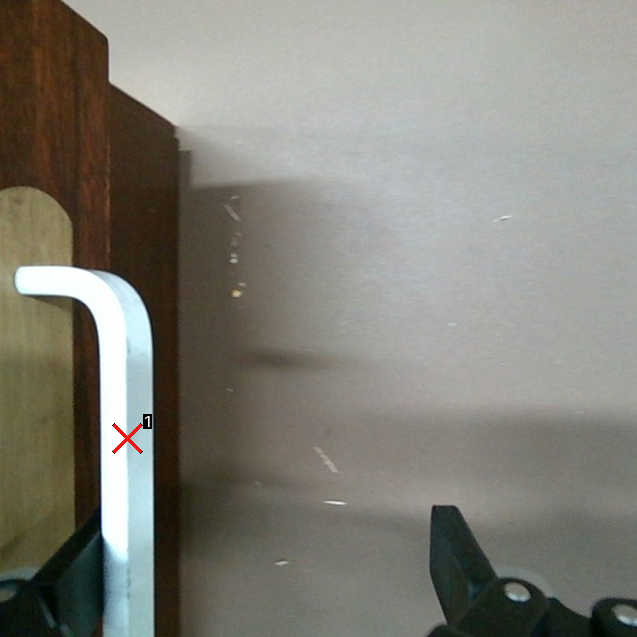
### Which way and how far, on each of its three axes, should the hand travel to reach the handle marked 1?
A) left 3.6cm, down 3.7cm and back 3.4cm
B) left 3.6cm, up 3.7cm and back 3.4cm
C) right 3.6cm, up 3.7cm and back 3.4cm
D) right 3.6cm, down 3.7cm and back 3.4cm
B) left 3.6cm, up 3.7cm and back 3.4cm

